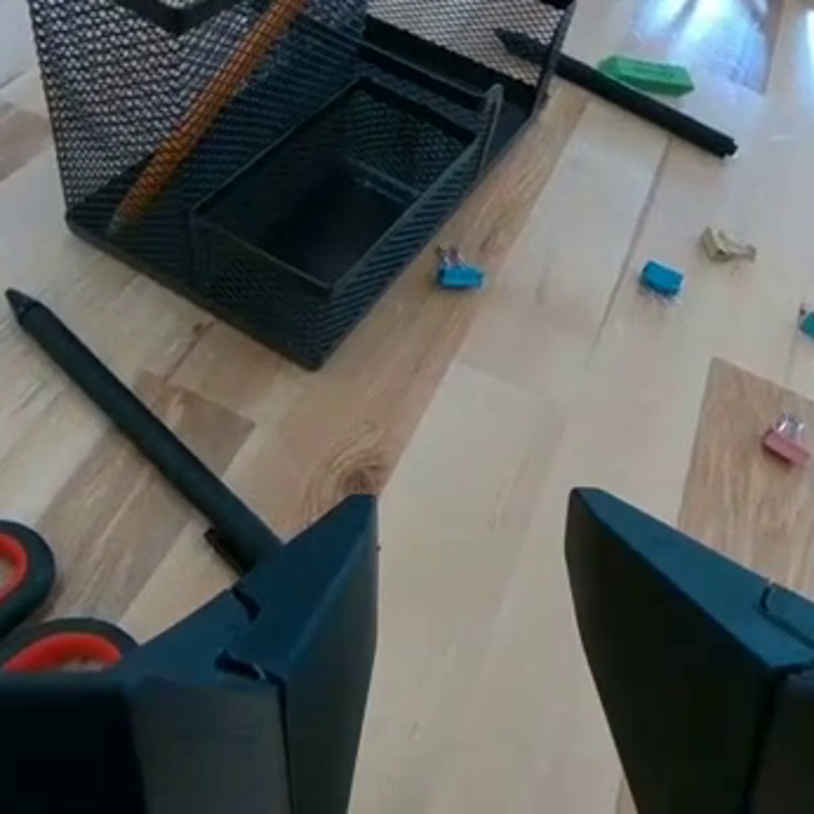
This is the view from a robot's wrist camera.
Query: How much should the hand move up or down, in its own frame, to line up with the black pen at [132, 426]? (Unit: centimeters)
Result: Move the gripper 2.6 cm down.
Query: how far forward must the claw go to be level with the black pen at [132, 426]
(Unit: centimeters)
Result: 10.4 cm or so.
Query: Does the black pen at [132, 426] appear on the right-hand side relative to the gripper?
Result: No.
